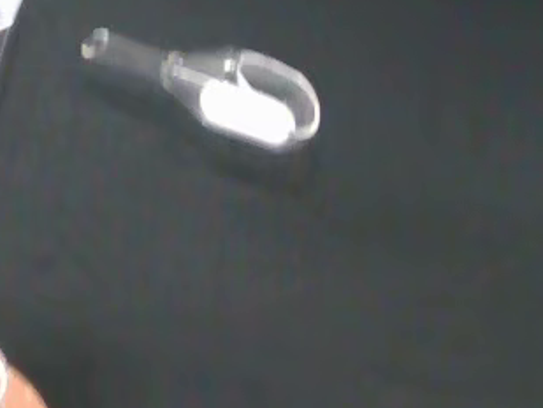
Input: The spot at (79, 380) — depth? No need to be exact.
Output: Approximately 39 cm
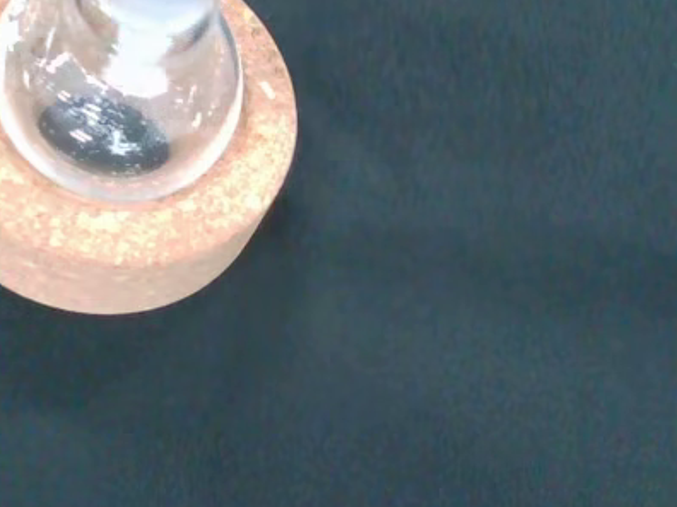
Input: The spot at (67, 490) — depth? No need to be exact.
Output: Approximately 21 cm
